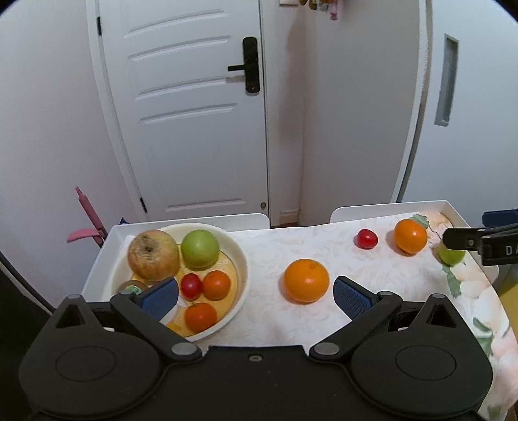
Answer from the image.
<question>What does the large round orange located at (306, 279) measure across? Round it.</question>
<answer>6cm</answer>
